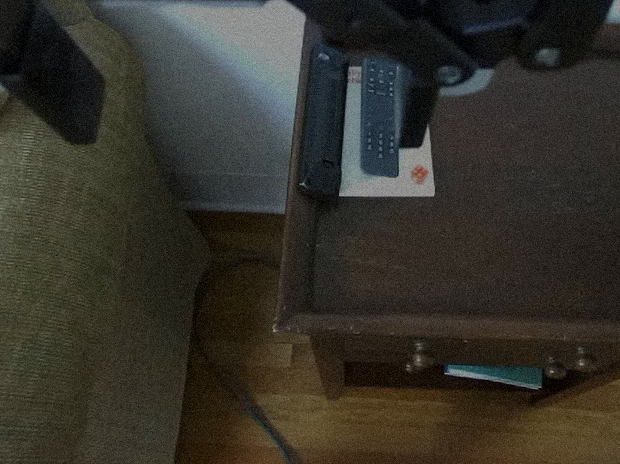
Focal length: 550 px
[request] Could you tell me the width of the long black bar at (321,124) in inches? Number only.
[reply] 1.9
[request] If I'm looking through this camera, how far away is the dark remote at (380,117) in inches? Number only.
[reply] 25.5
